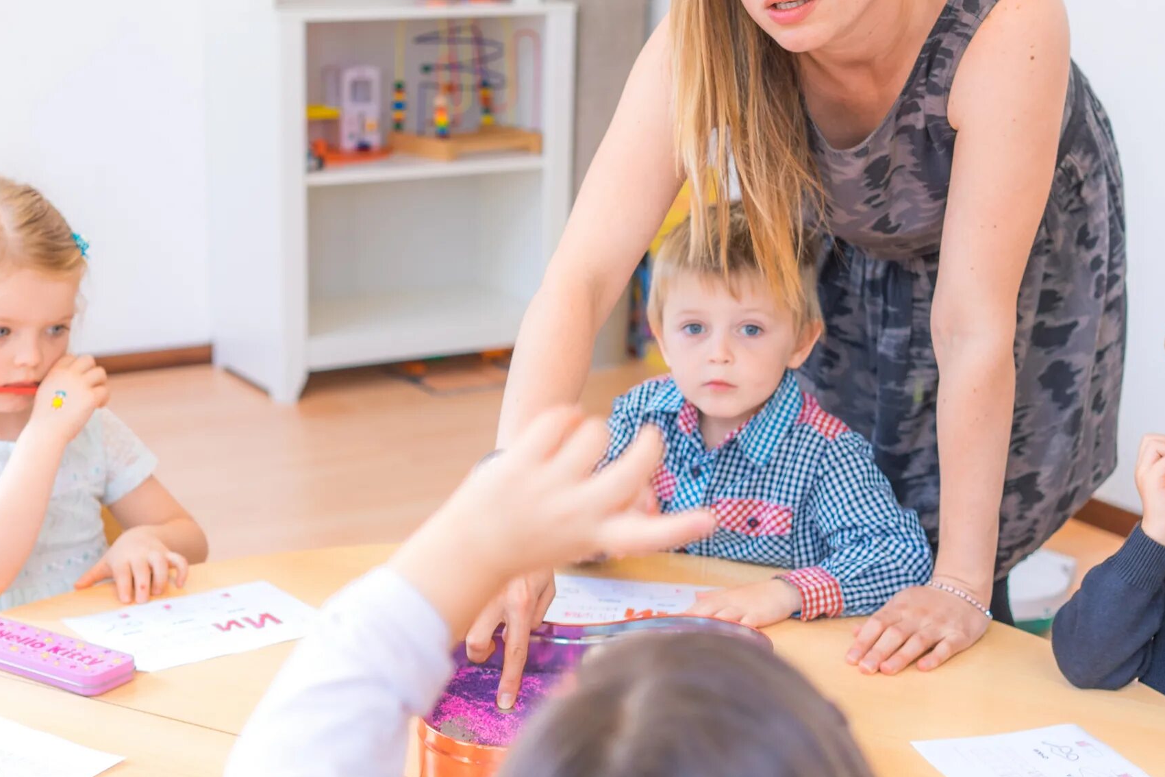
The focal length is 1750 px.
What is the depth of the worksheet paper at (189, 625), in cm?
156.5
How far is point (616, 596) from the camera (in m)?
1.639
